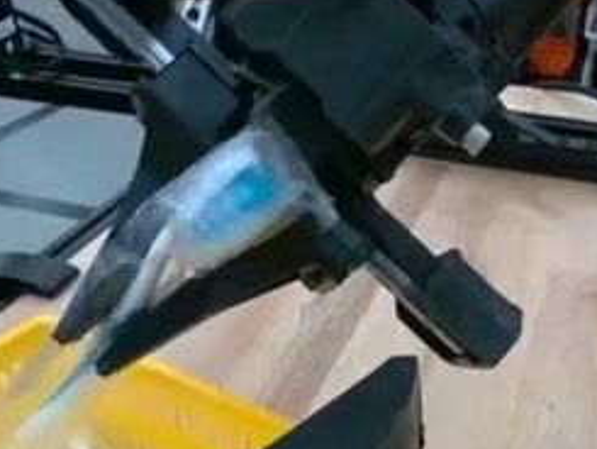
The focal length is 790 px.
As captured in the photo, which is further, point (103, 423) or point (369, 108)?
point (103, 423)

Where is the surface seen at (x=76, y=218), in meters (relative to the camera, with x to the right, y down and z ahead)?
(-0.572, -0.014, 2.279)

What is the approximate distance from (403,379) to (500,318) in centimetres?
13.6

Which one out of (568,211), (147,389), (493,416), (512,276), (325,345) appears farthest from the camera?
(568,211)

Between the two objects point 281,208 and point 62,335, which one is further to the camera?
point 62,335

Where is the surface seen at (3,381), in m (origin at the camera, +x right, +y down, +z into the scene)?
(-0.114, 0.063, 0.341)

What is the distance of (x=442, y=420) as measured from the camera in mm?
357

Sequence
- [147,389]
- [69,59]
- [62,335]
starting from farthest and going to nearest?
[69,59]
[147,389]
[62,335]

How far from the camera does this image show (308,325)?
0.43m

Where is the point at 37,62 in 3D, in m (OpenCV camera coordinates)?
(-0.220, -0.141, 0.755)

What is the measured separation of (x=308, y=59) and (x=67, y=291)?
12.42 inches

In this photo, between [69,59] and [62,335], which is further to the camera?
[69,59]

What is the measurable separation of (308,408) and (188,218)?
0.18 metres

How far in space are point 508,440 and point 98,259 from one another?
7.91 inches

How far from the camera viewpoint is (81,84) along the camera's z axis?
0.72 meters

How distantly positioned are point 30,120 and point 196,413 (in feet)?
9.00

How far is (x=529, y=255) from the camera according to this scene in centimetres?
47.5

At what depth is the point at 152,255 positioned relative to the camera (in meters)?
0.23

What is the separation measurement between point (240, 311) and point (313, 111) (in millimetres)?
248

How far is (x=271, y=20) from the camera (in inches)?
7.71

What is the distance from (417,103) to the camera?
7.25 inches

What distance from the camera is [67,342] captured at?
242 millimetres

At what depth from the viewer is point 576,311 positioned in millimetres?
422
